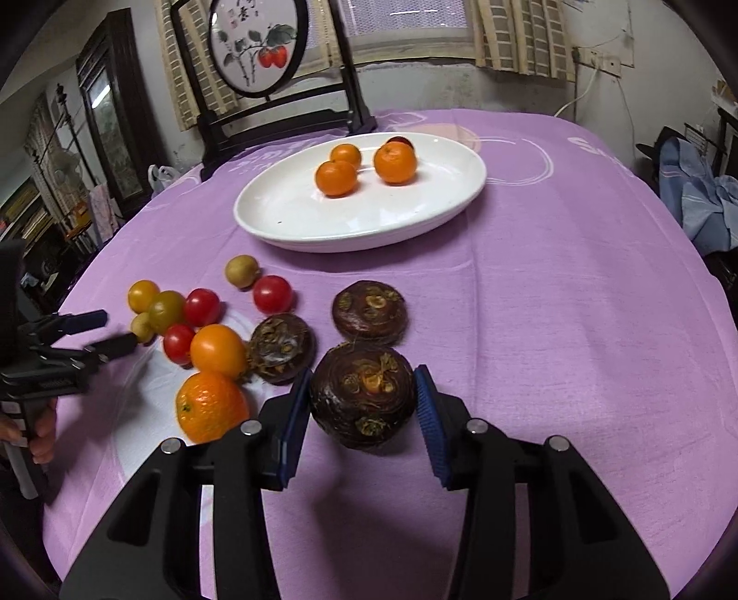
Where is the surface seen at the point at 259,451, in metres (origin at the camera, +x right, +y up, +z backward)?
(-0.030, -0.043, -0.069)

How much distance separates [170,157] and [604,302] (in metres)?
1.934

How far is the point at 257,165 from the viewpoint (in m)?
0.423

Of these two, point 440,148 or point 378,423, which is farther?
point 440,148

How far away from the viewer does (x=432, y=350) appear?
0.151 metres

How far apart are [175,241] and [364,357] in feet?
1.102

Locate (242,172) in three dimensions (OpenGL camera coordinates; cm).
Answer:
(-21.0, 22.1, -41.8)

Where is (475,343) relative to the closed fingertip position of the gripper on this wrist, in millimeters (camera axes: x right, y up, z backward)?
(59, 14, -18)

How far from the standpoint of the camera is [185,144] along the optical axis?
3.832 feet

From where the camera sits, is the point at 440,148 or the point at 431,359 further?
the point at 440,148

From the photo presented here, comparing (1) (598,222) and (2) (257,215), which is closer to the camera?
(1) (598,222)

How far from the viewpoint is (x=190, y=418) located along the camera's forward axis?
113mm

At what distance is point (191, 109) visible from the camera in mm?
788

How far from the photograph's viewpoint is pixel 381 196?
0.268 meters

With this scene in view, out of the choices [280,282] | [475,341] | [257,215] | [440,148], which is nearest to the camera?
[475,341]

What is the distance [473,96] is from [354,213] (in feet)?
3.072

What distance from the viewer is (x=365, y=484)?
110 millimetres

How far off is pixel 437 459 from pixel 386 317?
0.293 ft

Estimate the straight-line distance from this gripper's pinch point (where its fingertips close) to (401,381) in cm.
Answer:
2.8

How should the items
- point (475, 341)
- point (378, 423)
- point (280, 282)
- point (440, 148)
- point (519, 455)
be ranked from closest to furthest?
point (519, 455)
point (378, 423)
point (475, 341)
point (280, 282)
point (440, 148)

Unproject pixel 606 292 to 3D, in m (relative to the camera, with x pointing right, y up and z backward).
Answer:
(0.164, 0.006, -0.141)

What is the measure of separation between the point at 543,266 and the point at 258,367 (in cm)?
19.5

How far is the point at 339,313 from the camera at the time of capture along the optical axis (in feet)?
0.518

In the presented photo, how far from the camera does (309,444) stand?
0.128 metres

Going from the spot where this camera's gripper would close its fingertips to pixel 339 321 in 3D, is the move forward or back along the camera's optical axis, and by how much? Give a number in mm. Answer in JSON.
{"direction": "forward", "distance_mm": 27}

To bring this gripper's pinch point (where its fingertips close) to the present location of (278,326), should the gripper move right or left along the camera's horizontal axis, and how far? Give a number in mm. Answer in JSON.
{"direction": "left", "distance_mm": 51}

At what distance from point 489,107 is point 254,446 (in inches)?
45.35
